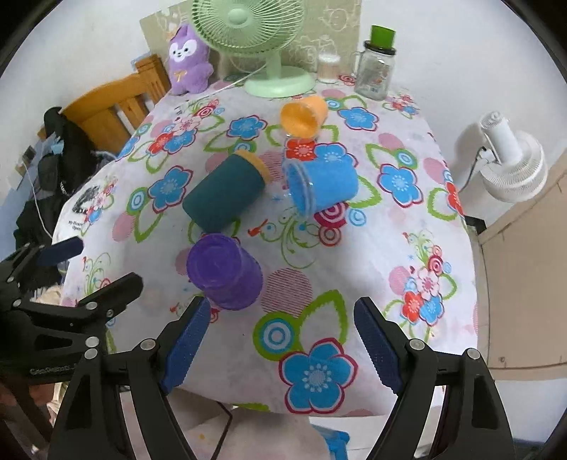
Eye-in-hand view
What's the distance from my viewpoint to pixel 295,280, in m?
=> 0.252
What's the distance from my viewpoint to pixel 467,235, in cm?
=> 25.8
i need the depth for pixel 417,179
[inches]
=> 11.9
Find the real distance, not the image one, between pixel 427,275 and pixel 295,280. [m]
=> 0.178
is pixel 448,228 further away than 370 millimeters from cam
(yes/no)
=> no
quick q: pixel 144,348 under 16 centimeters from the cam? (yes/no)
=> yes
